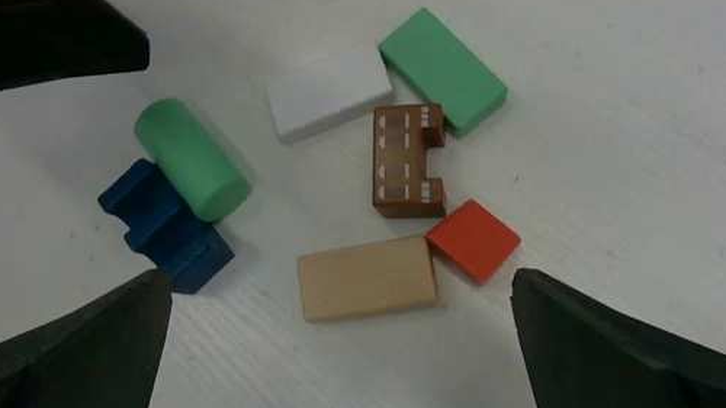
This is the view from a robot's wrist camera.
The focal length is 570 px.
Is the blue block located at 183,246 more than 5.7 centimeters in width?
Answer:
No.
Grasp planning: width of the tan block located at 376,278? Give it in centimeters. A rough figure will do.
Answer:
3 centimeters.
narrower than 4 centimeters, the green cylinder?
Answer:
Yes.
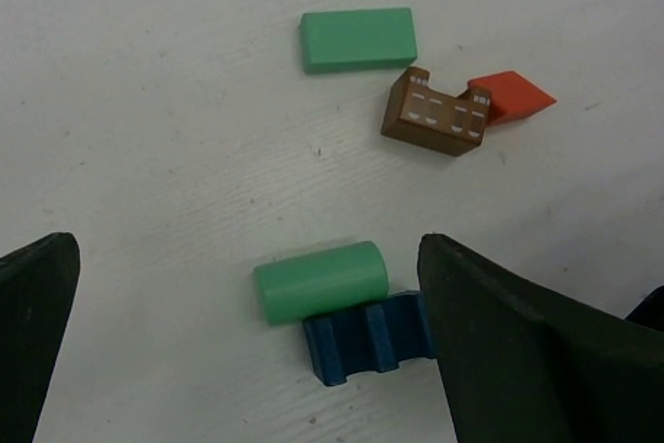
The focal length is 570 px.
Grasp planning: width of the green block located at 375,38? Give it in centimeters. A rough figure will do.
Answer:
3 centimeters.
